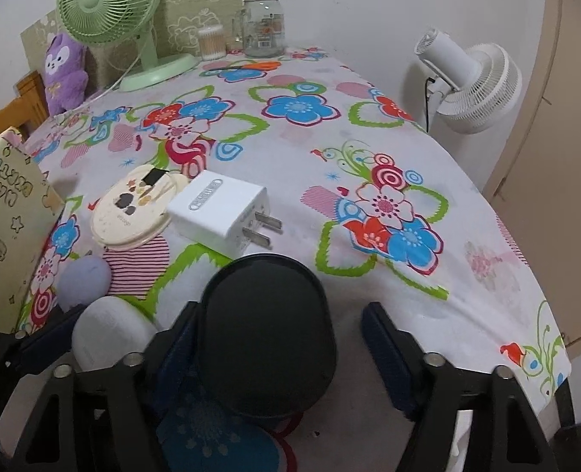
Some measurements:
1. Has the black oval case at (269, 339) got more than 20 cm of space between it and the camera? Return JSON.
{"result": false}
2. Kindly provide the distance between the black oval case at (269, 339) and the spot at pixel (411, 146). Give it in cm. Return JSON.
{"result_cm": 20.4}
3. Kindly provide the distance between the spot at pixel (89, 310) and the spot at pixel (244, 250). Give it in cm. Return JSON.
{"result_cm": 9.2}
4. Tell me the distance from the viewpoint to the spot at pixel (191, 293). Give it in cm. Return JSON.
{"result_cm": 12.8}
5. Check: the spot at pixel (494, 233) nearer than 30 cm to camera? Return JSON.
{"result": true}
